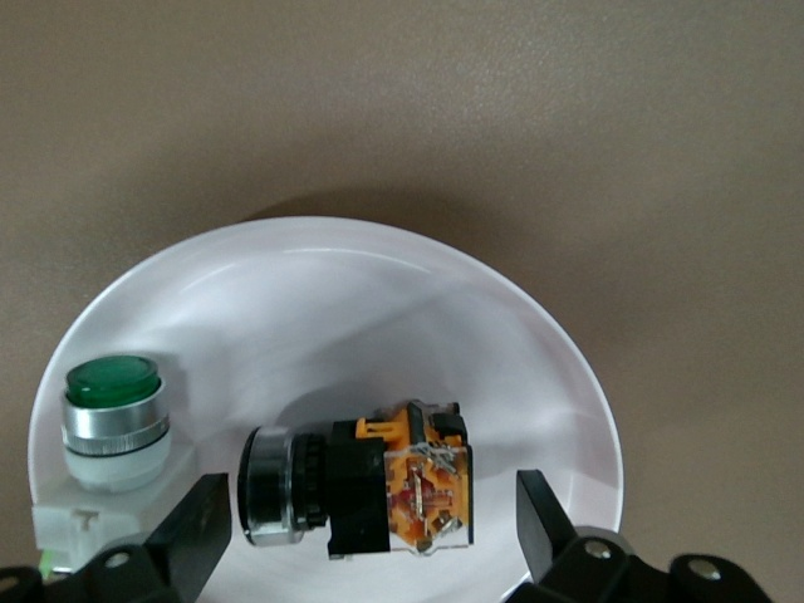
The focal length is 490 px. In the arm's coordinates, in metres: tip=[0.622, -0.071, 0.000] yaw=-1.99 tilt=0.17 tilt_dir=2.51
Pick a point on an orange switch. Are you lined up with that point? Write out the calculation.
Orange switch: pixel (358, 494)
Going straight down, the gripper lands at: (373, 480)
Gap right in the image ≈ -0.002 m
Gap up in the image ≈ 0.009 m, ignoring height (the point only appears below the landing spot because of the viewpoint)
Image right, in the arm's axes = (cos(yaw), sin(yaw)) = (cos(-1.99), sin(-1.99)) = (-0.407, -0.913)
Image up, in the arm's axes = (-sin(yaw), cos(yaw)) = (0.913, -0.407)
Move = gap right × image right + gap up × image up = -0.002 × (-0.407, -0.913) + 0.009 × (0.913, -0.407) = (0.009, -0.002) m
Target = tip + move = (0.622, -0.071) + (0.009, -0.002) = (0.631, -0.073) m
Distance to move = √(0.009² + (-0.002)²) = 0.009 m
Lined up (within 0.02 m)? 0.009 < 0.02, so yes
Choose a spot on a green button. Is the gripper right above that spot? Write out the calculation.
Green button: pixel (114, 421)
Going straight down, the gripper lands at: (373, 480)
Gap right in the image ≈ -0.070 m
Gap up in the image ≈ 0.034 m
Image right, in the arm's axes = (cos(yaw), sin(yaw)) = (cos(-1.99), sin(-1.99)) = (-0.407, -0.913)
Image up, in the arm's axes = (-sin(yaw), cos(yaw)) = (0.913, -0.407)
Move = gap right × image right + gap up × image up = -0.070 × (-0.407, -0.913) + 0.034 × (0.913, -0.407) = (0.060, 0.050) m
Target = tip + move = (0.622, -0.071) + (0.060, 0.050) = (0.682, -0.021) m
Distance to move = √(0.060² + 0.050²) = 0.078 m
Lined up (within 0.02 m)? 0.078 ≥ 0.02, so no
